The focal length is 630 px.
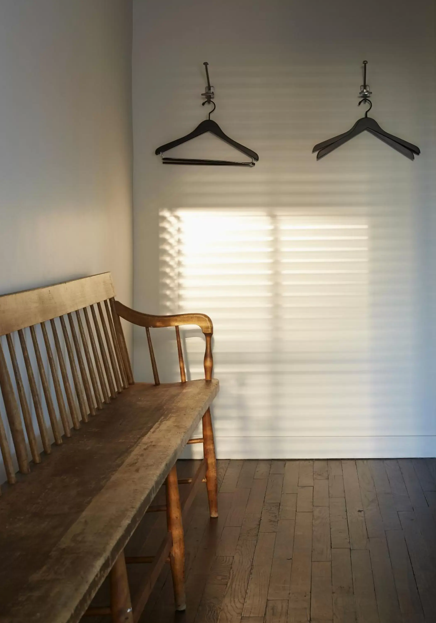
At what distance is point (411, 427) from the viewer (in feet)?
11.5

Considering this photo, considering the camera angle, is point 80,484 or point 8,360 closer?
point 80,484

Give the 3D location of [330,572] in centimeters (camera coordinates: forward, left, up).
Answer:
(223, -39, -91)

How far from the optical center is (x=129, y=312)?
2.83 m

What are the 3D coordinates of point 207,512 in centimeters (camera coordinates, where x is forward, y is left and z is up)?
(279, 5, -88)

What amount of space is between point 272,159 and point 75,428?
2.00m

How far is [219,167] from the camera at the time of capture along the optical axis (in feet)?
11.6

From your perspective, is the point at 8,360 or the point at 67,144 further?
the point at 67,144

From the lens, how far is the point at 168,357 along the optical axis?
142 inches

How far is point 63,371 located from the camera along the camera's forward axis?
214 cm

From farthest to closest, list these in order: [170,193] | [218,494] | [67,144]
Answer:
[170,193], [218,494], [67,144]

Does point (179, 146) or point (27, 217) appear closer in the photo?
point (27, 217)

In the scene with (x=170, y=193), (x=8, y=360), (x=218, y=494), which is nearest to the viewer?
(x=8, y=360)

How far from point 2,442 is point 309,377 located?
216 centimetres

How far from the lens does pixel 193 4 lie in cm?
349

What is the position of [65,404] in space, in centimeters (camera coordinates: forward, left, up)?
(250, 60, -37)

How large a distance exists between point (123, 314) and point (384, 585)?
1510 millimetres

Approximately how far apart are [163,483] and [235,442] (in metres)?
0.62

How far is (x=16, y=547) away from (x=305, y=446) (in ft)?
8.05

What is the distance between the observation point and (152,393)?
2613 mm

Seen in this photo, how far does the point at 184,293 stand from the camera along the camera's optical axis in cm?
357

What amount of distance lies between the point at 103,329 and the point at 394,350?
1.70 meters

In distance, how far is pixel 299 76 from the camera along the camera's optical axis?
348cm
